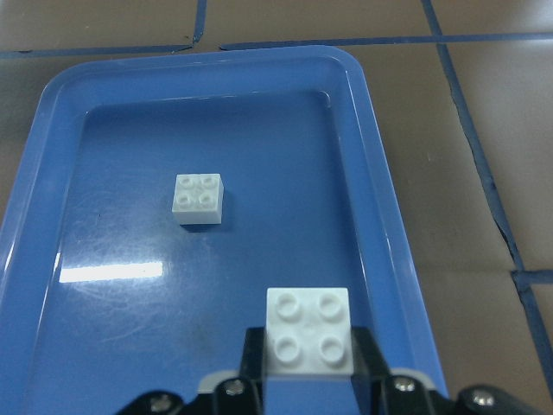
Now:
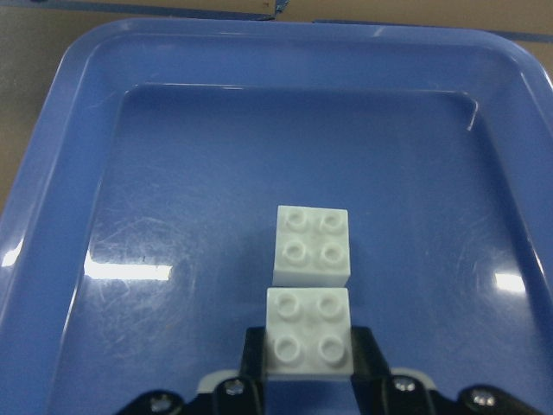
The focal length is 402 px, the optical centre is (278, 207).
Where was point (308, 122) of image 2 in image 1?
[209, 120]
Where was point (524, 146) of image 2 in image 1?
[347, 122]
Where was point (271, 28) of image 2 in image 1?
[178, 60]
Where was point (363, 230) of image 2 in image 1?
[239, 187]
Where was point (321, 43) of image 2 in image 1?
[212, 66]
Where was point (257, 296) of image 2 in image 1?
[169, 231]
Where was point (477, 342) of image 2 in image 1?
[301, 246]
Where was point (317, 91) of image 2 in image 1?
[217, 98]
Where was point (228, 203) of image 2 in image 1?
[153, 178]
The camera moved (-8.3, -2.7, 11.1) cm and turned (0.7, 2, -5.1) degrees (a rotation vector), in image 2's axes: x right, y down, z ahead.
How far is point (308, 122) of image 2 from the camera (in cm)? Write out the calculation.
Same point in image 1: (209, 120)
Lens distortion: small
With the camera's turn undone = (209, 120) rotated by (-0.7, -2, 5.1) degrees = (203, 118)
Parallax in x = 203 − 308 = -105 px
Pixels from centre = 203 − 278 = -75 px
Depth = (focal length × move right − pixels from centre × move ahead) / parallax = (402 × (-8.3) − (-75) × 11.1) / (-105) = (-3336.6 − (-832.5)) / (-105) = -2504.1 / (-105) = 23.8 cm
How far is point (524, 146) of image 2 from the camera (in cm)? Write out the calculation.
Same point in image 1: (347, 122)
Lens distortion: small
With the camera's turn undone = (347, 122) rotated by (-0.7, -2, 5.1) degrees = (339, 133)
Parallax in x = 339 − 524 = -185 px
Pixels from centre = 339 − 278 = 61 px
Depth = (focal length × move right − pixels from centre × move ahead) / parallax = (402 × (-8.3) − 61 × 11.1) / (-185) = (-3336.6 − 677.1) / (-185) = -4013.7 / (-185) = 21.7 cm
